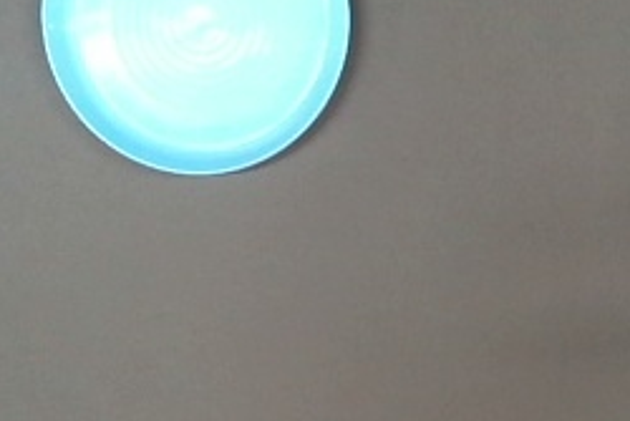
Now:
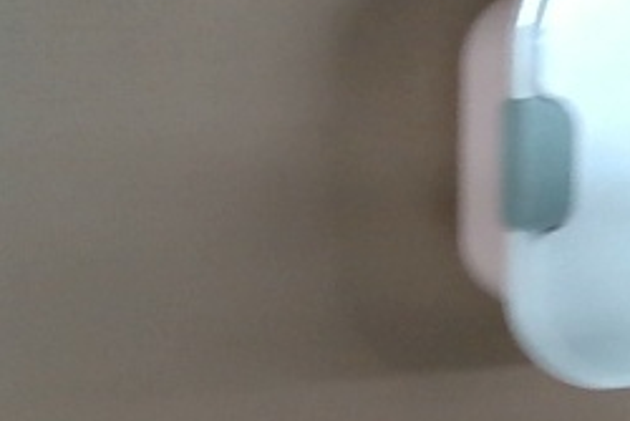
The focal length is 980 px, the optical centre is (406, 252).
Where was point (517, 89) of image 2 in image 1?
out of view
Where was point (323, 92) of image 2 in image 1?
out of view
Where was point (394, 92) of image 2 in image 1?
out of view
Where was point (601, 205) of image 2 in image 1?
out of view
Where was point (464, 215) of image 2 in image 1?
out of view
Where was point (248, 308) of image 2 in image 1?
out of view
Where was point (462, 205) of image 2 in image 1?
out of view
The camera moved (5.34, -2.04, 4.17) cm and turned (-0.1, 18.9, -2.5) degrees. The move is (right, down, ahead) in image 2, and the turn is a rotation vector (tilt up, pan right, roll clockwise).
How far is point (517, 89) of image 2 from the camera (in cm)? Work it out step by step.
Match in image 1: out of view, so can't triangulate
Depth by eye ≈ 47.8 cm
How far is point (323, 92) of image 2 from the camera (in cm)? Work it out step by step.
Match in image 1: out of view, so can't triangulate
Depth by eye ≈ 59.6 cm
